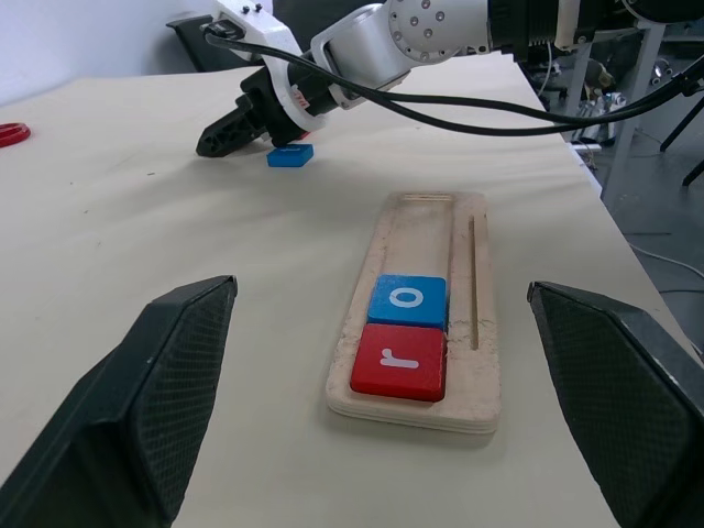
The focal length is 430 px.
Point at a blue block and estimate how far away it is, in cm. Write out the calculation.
Pixel: (289, 155)
Opposite edges: (266, 155), (312, 155)
Size in the image = 312 - 266 = 46 px
True size ≈ 3.6 cm
Distance = focal length · true size / size in the image = 430 · 3.6 / 46 = 33.7 cm
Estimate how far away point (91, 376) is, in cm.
6.0
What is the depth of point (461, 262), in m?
0.202
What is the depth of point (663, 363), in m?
0.062
